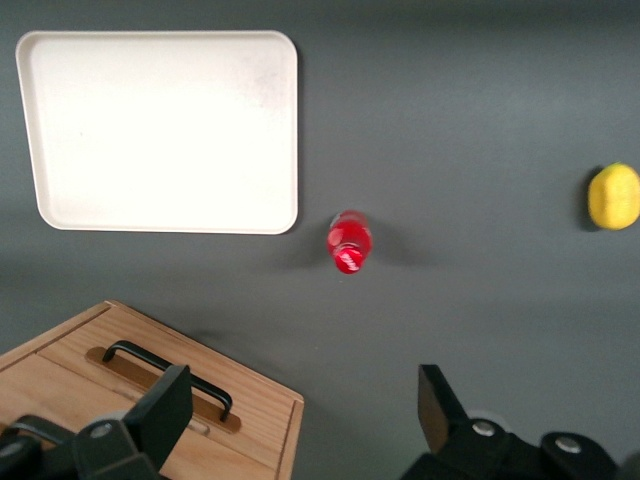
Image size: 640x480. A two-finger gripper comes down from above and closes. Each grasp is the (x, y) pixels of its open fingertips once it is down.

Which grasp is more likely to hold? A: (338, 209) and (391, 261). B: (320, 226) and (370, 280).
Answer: B

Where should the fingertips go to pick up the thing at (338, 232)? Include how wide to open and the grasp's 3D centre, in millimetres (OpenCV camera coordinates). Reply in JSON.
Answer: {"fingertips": [[320, 251], [373, 242]], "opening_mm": 55, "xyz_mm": [23, 7, 398]}

